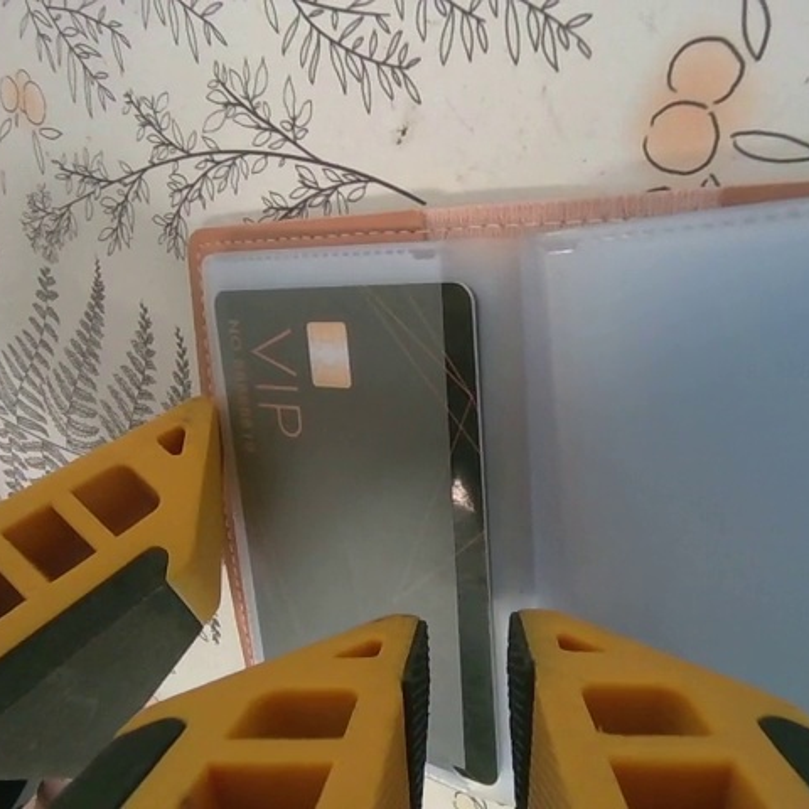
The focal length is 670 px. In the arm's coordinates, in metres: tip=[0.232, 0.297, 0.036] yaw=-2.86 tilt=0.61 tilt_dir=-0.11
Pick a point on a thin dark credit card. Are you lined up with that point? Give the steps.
Thin dark credit card: at (353, 380)
Going straight down, the gripper lands at: (511, 606)
Offset right in the picture: about -0.030 m
Offset up in the picture: about 0.034 m
Picture right, in the arm's axes = (cos(yaw), sin(yaw)) = (cos(-2.86), sin(-2.86)) = (-0.961, -0.278)
Picture up, in the arm's axes = (-sin(yaw), cos(yaw)) = (0.278, -0.961)
Move = offset right * picture right + offset up * picture up = -0.030 * (-0.961, -0.278) + 0.034 * (0.278, -0.961) = (0.038, -0.024) m
New position = tip + move = (0.232, 0.297) + (0.038, -0.024) = (0.270, 0.273) m
Distance to move = sqrt(0.038^2 + (-0.024)^2) = 0.045 m
Lined up (within 0.02 m)? 0.045 >= 0.02, so no
